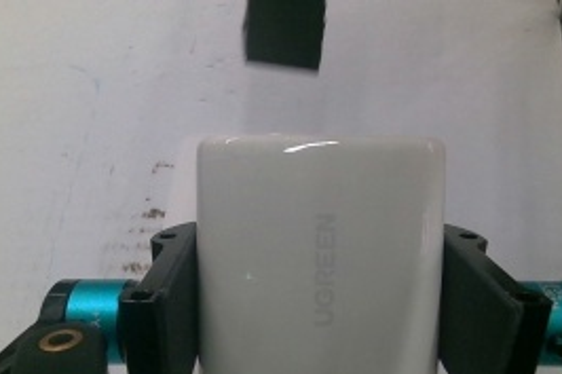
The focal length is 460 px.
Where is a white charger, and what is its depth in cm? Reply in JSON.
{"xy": [320, 206], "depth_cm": 9.2}
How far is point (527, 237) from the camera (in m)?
0.24
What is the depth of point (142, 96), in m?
0.31
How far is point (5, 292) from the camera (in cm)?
27.6
